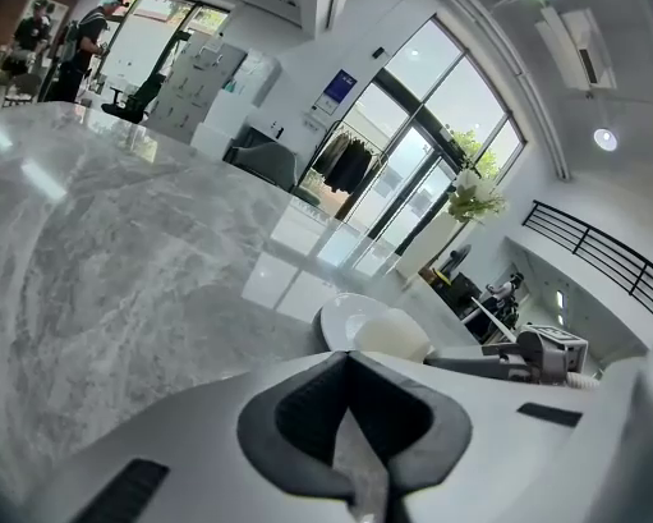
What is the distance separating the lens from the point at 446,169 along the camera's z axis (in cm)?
329.7

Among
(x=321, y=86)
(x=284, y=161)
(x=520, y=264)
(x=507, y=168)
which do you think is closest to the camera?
(x=284, y=161)

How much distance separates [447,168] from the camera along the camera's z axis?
3278mm

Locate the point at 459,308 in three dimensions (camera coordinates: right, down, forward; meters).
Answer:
(2.980, 1.089, 3.729)

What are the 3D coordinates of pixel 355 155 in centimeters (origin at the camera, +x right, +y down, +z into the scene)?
(40.5, -154.0, 256.6)

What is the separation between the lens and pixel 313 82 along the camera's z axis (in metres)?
2.215

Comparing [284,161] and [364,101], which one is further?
[364,101]

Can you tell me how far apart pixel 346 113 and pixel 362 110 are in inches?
15.53

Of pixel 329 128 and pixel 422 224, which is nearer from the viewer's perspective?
pixel 329 128

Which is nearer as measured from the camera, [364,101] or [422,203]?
[364,101]

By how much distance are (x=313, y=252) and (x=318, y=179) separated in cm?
318.7

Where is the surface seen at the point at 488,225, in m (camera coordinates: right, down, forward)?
(3.686, -0.823, 3.518)

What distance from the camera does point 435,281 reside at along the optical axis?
350.2 cm

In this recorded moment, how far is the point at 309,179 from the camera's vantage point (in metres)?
3.192

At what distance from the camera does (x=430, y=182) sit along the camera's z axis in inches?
134.86

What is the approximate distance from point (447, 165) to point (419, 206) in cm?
104.3

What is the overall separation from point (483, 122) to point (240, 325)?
5.124m

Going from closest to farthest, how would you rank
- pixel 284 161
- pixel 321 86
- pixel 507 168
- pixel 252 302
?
1. pixel 252 302
2. pixel 284 161
3. pixel 321 86
4. pixel 507 168

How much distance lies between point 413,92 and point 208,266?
13.434 feet

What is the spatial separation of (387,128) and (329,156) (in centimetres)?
129.9

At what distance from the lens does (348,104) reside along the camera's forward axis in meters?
2.408

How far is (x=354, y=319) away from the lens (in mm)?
226

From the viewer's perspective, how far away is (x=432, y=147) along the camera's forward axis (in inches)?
120.78
